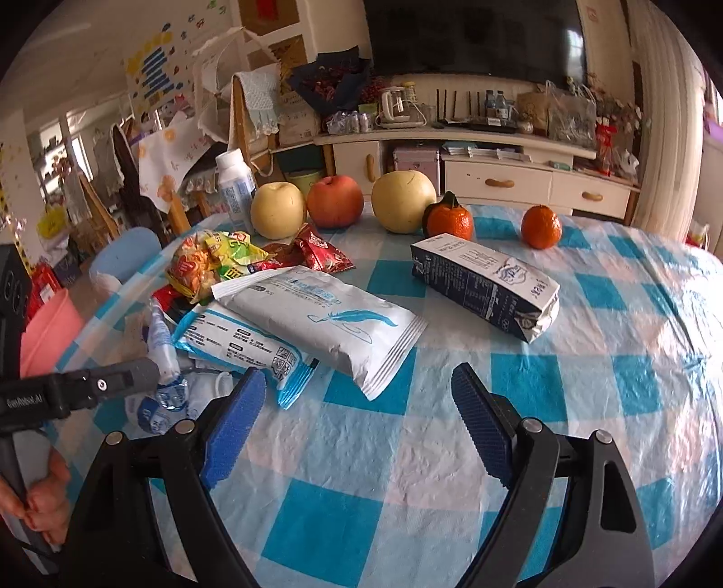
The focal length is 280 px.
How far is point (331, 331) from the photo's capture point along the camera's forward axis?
162 millimetres

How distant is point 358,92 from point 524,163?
2.956ft

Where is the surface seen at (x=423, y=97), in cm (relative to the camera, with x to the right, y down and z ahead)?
(35.8, -106.6, 118.4)

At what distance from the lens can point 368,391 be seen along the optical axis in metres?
0.145

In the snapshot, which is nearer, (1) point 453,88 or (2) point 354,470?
(2) point 354,470

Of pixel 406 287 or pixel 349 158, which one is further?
pixel 349 158

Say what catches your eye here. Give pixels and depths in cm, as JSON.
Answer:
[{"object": "checked tabletop", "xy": [587, 362], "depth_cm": 15.4}, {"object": "feather-printed packet", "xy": [325, 316], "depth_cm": 17.2}, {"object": "dark carton", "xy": [488, 285], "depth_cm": 19.2}]

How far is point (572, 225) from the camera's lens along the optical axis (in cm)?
30.2

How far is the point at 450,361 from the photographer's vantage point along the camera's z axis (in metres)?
0.185

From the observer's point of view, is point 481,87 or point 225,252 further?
point 481,87

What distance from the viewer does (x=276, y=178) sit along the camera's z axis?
5.038ft

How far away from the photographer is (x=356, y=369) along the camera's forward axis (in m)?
0.147

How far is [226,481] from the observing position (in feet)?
0.432

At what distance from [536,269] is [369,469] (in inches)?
7.91

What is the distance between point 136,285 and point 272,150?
1.351 m

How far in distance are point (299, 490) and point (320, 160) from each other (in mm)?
1517

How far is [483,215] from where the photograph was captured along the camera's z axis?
0.342 meters

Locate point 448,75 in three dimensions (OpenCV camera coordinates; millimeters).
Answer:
(487, -1173, 1074)
